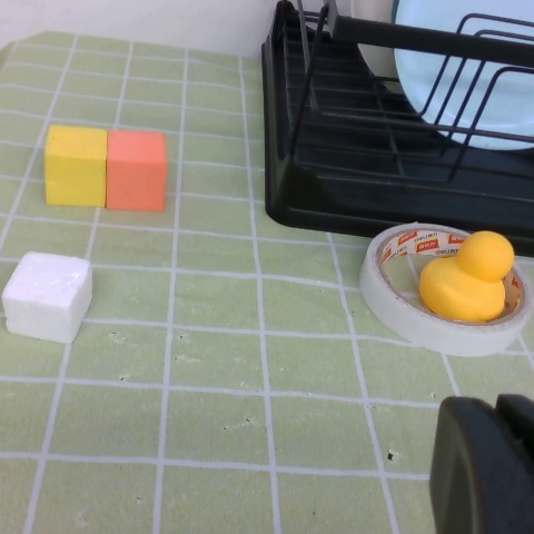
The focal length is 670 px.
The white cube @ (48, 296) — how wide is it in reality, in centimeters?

I'd say 4.5 centimeters.

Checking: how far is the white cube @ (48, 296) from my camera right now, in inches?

It's 13.1 inches away.

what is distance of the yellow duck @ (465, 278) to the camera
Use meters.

It's 0.388 meters away.

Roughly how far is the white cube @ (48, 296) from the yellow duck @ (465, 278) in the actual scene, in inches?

I'd say 9.1 inches.

